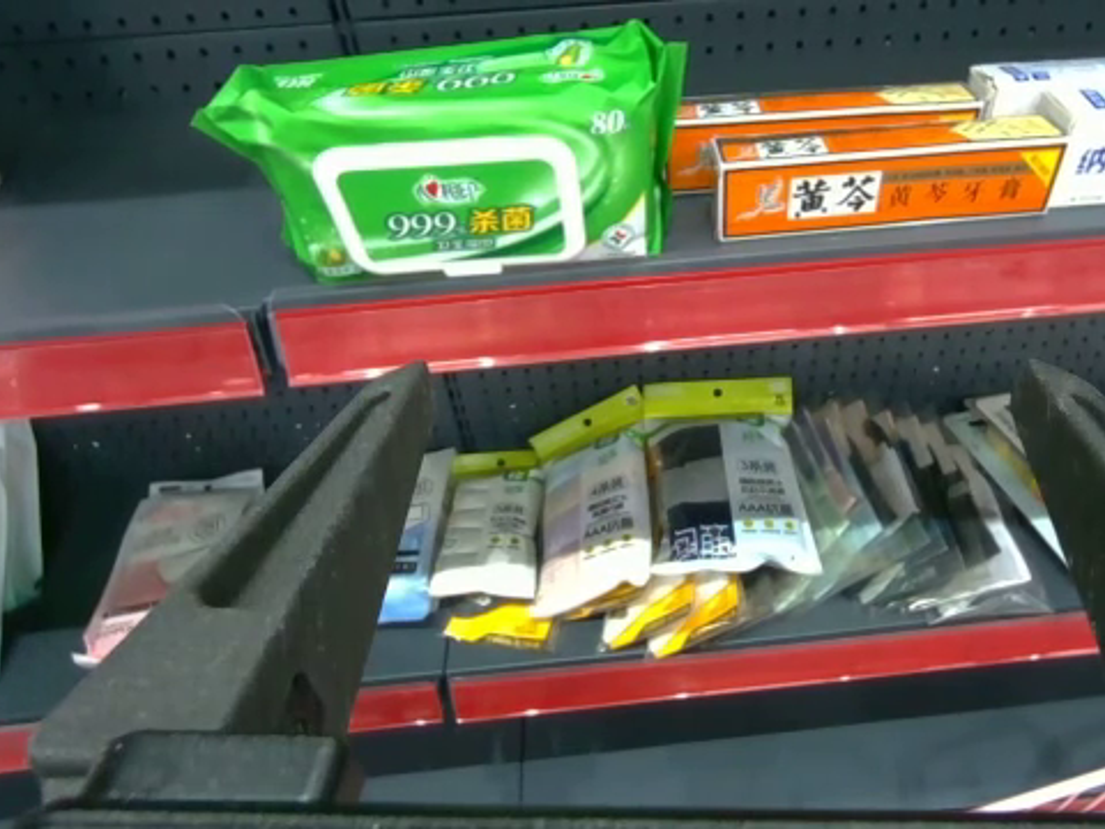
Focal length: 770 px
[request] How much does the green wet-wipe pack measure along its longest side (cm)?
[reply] That's around 18.7 centimeters.
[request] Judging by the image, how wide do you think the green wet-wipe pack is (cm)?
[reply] About 10.6 centimeters.
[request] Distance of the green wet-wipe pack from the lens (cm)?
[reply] About 33.5 centimeters from the camera.
